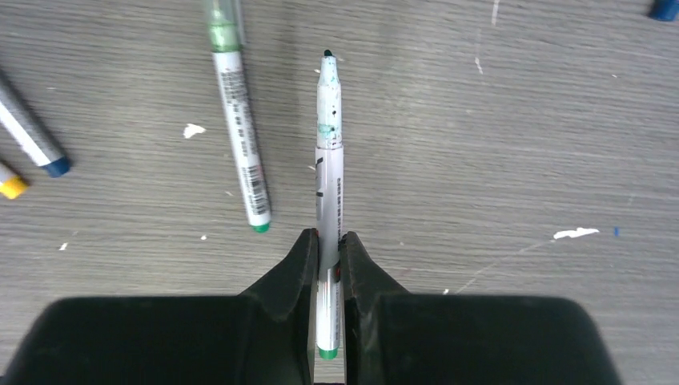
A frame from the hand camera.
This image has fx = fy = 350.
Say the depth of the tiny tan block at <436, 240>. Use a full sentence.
This image doesn't seem to have a tiny tan block in it.
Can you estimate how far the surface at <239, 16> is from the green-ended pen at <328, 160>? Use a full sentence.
The Euclidean distance from the green-ended pen at <328, 160> to the surface at <239, 16> measures 7.8cm.
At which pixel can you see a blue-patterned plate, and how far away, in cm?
I can't answer that: there isn't a blue-patterned plate in the photo.
